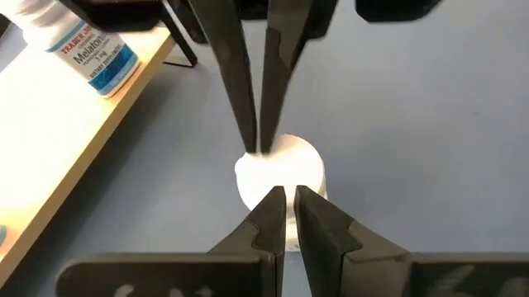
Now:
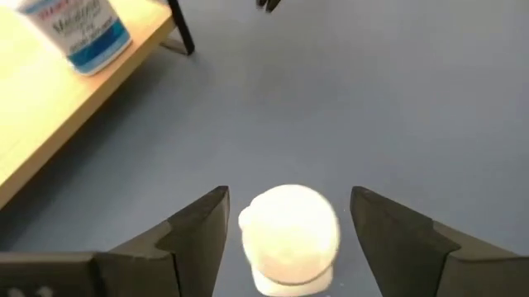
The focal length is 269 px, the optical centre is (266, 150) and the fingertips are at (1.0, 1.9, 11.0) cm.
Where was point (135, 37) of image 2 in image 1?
[142, 58]
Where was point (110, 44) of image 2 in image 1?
[122, 66]
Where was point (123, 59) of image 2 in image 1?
[135, 78]
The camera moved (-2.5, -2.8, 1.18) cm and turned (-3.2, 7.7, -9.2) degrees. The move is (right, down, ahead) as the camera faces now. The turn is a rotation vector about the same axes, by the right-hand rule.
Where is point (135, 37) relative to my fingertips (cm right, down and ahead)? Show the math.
In image 1: (142, 58)
Lens distortion: small
Corrected for the turn = (142, 58) rotated by (3.2, -7.7, 9.2) degrees = (111, 10)
Parallax in y = 10 - 37 = -27 px
Pixels from centre = 10 - 150 = -140 px
Depth = (focal length * move down - pixels from centre * move ahead) / parallax = (269 * (-2.8) - (-140) * 1.18) / (-27) = (-753.2 - (-165.2)) / (-27) = -588 / (-27) = 21.8 cm
Right of the camera ~ -10.8 cm
Down from the camera ~ -9.3 cm
Offset = (right, down, depth) - fingertips = (-10.8, -9.3, 21.8) - (1.0, 1.9, 11.0) = (-11.8, -11.2, 10.8) cm
Between the fingers? no
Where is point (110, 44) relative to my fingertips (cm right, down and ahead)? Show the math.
In image 1: (122, 66)
Lens distortion: small
Corrected for the turn = (122, 66) rotated by (3.2, -7.7, 9.2) degrees = (87, 14)
Parallax in y = 14 - 44 = -30 px
Pixels from centre = 14 - 150 = -136 px
Depth = (focal length * move down - pixels from centre * move ahead) / parallax = (269 * (-2.8) - (-136) * 1.18) / (-30) = (-753.2 - (-160.48)) / (-30) = -592.72 / (-30) = 19.8 cm
Right of the camera ~ -11.7 cm
Down from the camera ~ -8.0 cm
Offset = (right, down, depth) - fingertips = (-11.7, -8.0, 19.8) - (1.0, 1.9, 11.0) = (-12.7, -9.9, 8.8) cm
Between the fingers? no
